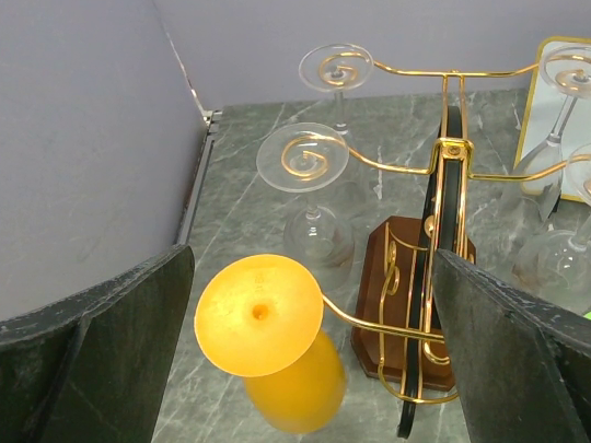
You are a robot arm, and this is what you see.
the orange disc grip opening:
73 millimeters
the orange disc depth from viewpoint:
253 millimeters
